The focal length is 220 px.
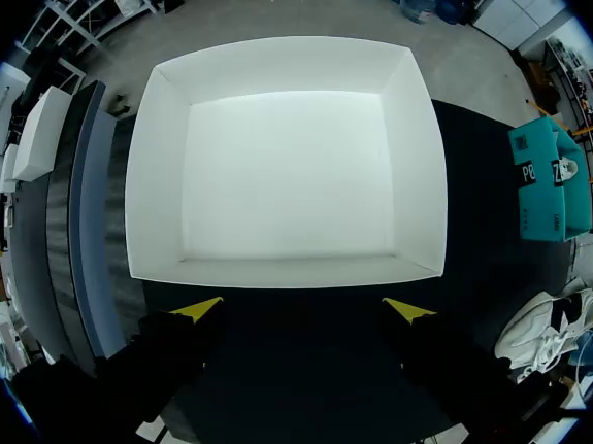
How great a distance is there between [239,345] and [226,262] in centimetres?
16.8

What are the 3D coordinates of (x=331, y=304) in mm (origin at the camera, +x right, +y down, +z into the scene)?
(58, 139, 346)

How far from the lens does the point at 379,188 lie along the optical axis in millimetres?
341

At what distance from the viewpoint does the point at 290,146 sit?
1.128ft

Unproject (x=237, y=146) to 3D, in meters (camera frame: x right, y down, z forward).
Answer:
(-0.101, -0.127, 0.346)

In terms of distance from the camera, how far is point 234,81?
0.30 meters

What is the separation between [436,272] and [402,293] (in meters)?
0.16

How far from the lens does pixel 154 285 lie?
14.02 inches

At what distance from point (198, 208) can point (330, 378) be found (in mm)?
408

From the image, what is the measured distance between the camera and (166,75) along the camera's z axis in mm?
241

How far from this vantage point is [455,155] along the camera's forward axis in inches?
13.29

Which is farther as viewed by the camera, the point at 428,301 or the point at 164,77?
the point at 428,301

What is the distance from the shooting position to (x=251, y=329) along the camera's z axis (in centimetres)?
35.0

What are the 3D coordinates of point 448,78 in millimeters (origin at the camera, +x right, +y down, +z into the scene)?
(317, -304, 300)

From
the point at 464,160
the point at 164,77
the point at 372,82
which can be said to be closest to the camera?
the point at 164,77

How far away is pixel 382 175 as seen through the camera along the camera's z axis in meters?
0.34

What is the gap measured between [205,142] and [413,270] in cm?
38.2

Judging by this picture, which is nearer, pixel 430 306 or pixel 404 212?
pixel 404 212

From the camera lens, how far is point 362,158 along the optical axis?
1.119ft

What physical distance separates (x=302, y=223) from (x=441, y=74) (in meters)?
0.42

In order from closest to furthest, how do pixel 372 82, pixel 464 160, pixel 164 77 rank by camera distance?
pixel 164 77, pixel 372 82, pixel 464 160

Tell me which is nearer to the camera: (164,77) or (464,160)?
(164,77)

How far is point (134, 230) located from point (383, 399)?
0.57 m
